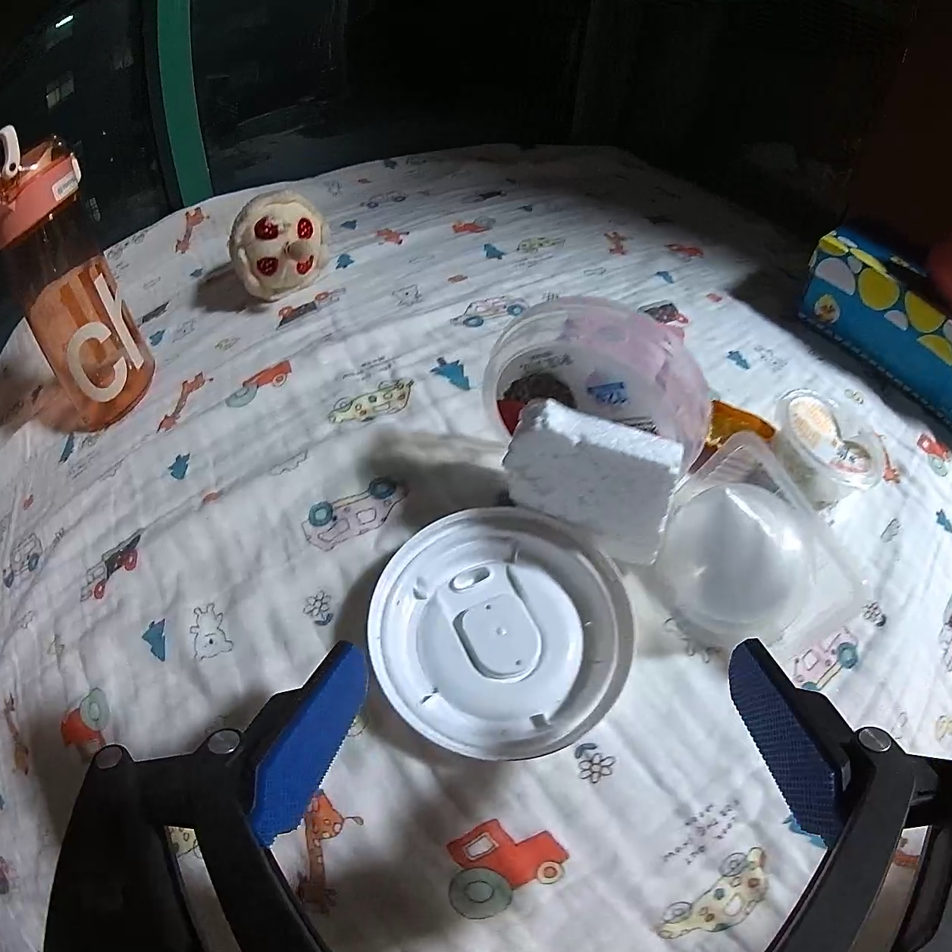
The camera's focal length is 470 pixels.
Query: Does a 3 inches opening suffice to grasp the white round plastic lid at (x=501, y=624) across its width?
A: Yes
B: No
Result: B
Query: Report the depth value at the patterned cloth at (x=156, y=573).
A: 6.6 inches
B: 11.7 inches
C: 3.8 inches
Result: A
